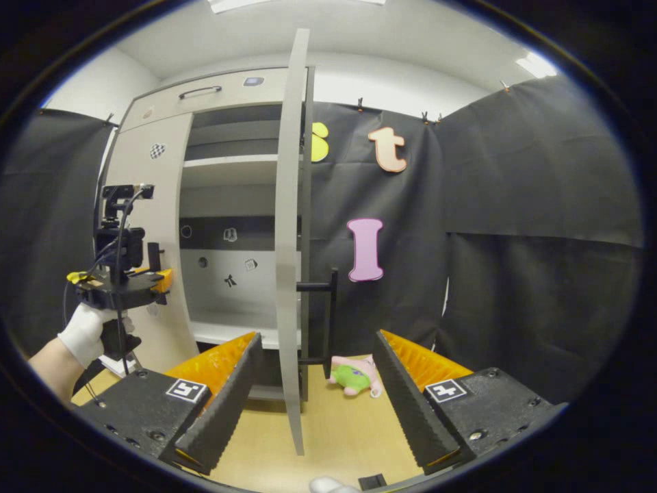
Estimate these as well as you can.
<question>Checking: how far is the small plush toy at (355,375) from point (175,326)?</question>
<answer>58.9 cm</answer>
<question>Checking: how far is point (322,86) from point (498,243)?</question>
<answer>128.7 cm</answer>
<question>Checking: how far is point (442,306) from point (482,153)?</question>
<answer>91.6 cm</answer>
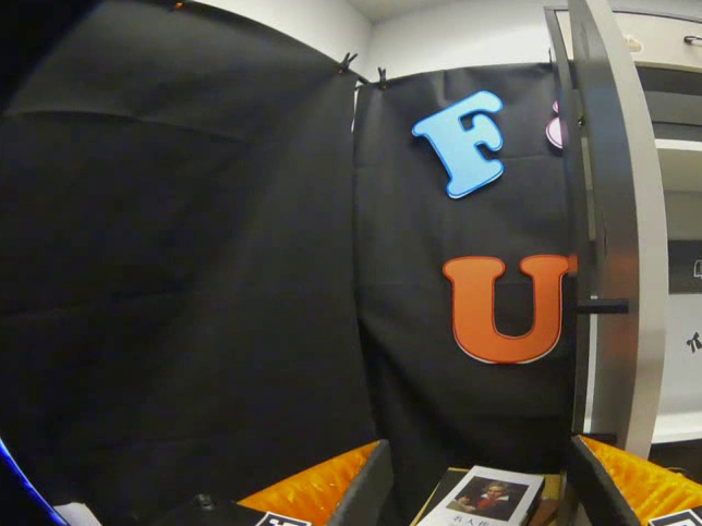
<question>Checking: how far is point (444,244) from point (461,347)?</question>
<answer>30.6 cm</answer>
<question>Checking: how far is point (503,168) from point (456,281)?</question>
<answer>35.8 cm</answer>
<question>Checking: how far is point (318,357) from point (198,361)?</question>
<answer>29.7 cm</answer>
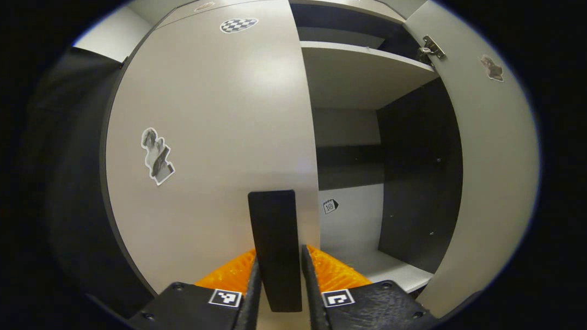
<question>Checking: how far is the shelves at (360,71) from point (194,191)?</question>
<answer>29.9 cm</answer>
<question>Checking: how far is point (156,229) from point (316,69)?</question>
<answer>32.0 cm</answer>
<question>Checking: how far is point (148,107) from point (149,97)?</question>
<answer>1.5 cm</answer>
